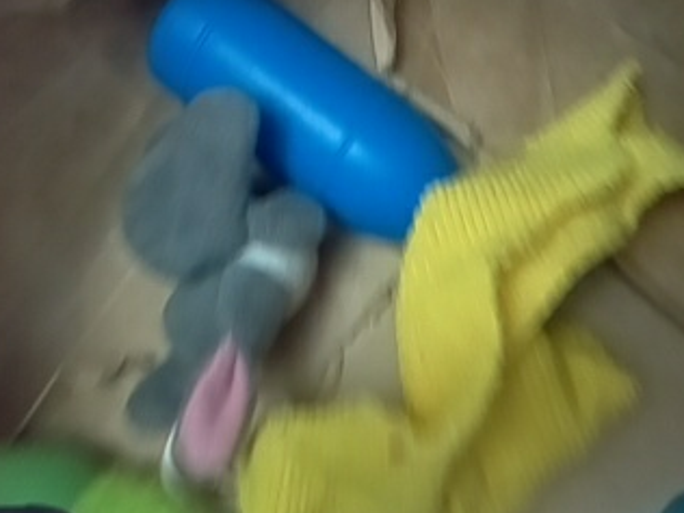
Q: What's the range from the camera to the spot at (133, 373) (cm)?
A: 18.6 cm.
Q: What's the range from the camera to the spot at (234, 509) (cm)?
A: 17.1 cm.
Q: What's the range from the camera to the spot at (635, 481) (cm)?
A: 17.3 cm.
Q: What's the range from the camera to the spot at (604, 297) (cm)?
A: 17.7 cm.
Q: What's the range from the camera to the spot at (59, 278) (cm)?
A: 19.4 cm.
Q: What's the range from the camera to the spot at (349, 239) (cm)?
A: 18.6 cm.
